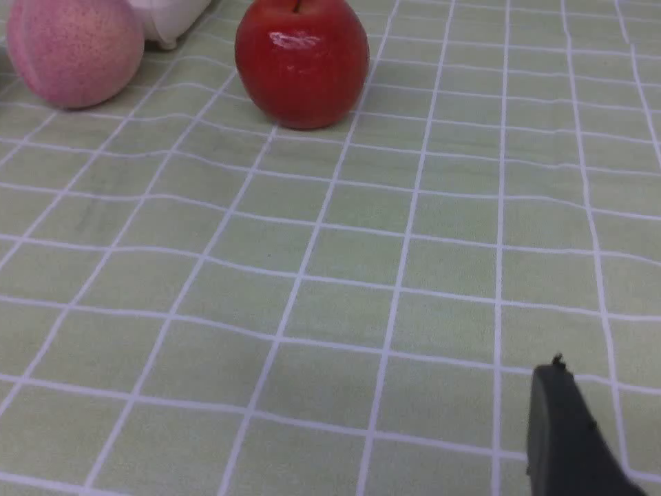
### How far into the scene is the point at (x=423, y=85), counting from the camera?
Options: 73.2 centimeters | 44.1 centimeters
44.1 centimeters

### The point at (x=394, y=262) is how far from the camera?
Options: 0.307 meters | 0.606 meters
0.307 meters

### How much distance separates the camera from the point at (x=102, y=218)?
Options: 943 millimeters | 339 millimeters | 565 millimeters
339 millimeters

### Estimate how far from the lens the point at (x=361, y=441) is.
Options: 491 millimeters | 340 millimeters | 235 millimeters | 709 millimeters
235 millimeters

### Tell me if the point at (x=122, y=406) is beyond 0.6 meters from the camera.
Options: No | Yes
No

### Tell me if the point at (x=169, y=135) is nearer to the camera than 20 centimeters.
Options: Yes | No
No

